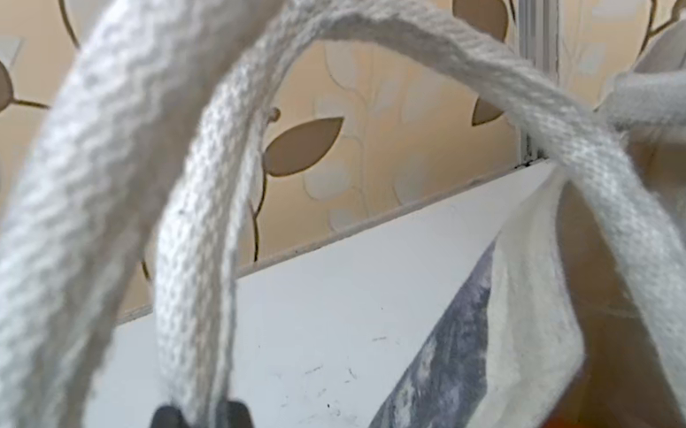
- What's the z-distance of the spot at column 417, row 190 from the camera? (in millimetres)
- 841 mm
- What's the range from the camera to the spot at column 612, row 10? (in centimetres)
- 71.9 cm
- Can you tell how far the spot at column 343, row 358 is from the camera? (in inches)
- 22.4 in
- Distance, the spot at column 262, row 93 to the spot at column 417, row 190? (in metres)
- 0.749 m
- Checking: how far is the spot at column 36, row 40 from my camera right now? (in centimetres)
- 52.4 cm
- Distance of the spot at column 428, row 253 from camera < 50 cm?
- no
